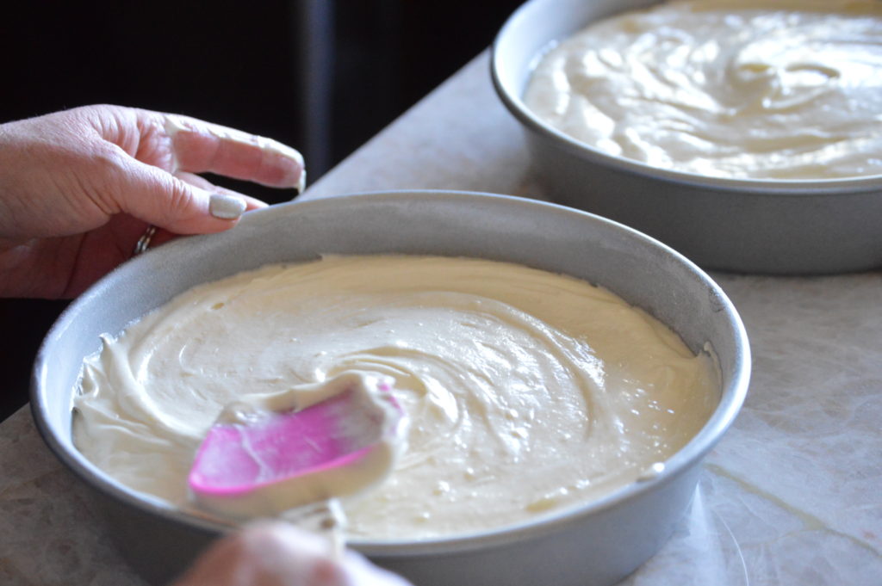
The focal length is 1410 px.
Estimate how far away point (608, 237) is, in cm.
52.9
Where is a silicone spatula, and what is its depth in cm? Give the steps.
Location: (301, 449)
Edge pixels: (189, 488), (403, 412)
Size in the image = √((403 - 189)² + (488 - 412)²) = 227 px
Real size ≈ 6.8 cm
Depth = focal length × real size / size in the image = 1410 × 6.8 / 227 = 42.2 cm
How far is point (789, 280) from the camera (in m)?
0.58
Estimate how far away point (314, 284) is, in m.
0.55
